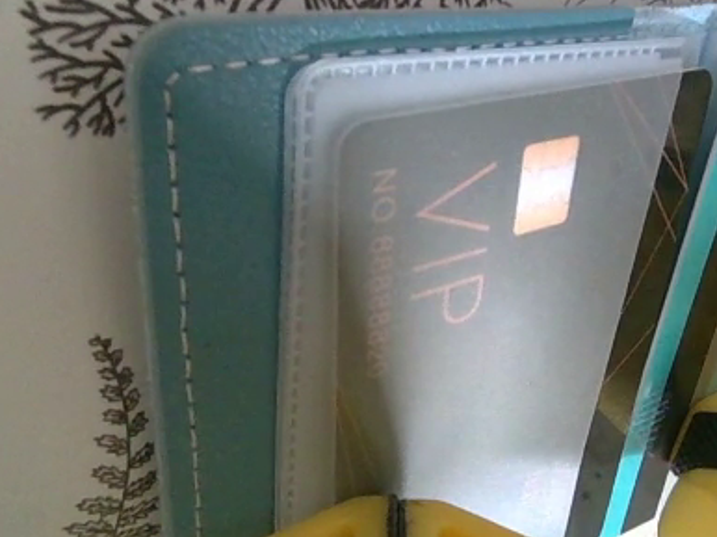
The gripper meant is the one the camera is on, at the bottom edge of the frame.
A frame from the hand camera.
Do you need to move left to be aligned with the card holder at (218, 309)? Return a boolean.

True

